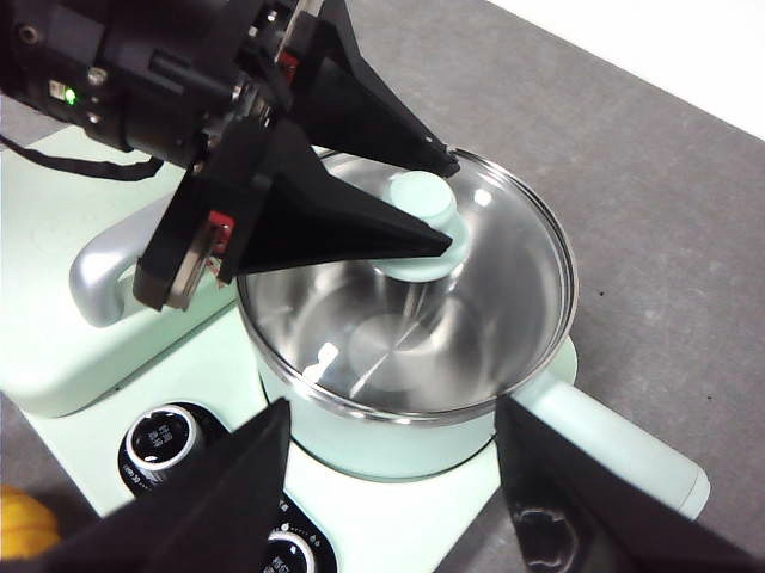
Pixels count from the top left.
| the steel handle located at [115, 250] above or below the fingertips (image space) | above |
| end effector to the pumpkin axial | 0.10 m |
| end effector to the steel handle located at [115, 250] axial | 0.15 m |
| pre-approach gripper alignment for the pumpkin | 0.18 m to the left and 0.13 m down |
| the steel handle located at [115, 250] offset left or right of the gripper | 0.14 m to the left |
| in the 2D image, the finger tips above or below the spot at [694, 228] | below |
